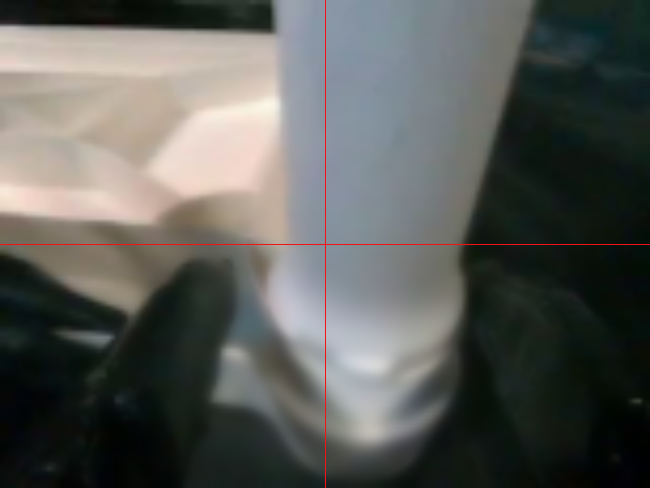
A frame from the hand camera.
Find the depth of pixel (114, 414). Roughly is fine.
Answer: roughly 0.05 metres
